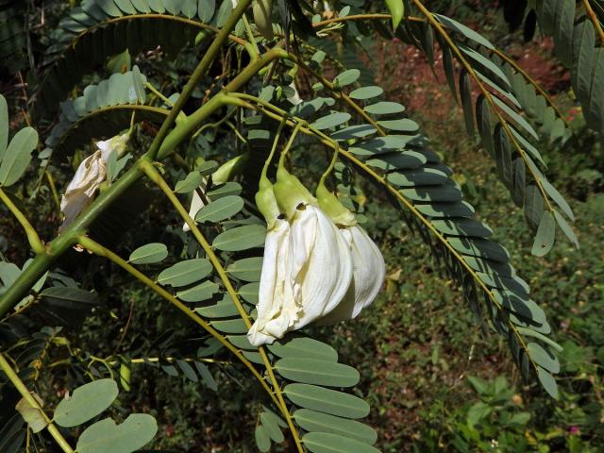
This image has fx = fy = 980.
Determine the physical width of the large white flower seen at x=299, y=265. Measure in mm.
It measures about 41 millimeters.
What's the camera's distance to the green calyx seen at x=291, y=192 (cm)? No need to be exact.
I'd say 48 centimeters.
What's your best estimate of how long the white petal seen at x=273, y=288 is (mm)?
Around 58 millimeters long.
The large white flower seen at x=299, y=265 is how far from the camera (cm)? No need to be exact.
46 centimeters from the camera.
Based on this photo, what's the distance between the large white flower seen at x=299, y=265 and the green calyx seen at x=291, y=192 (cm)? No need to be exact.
Roughly 4 centimeters in a straight line.
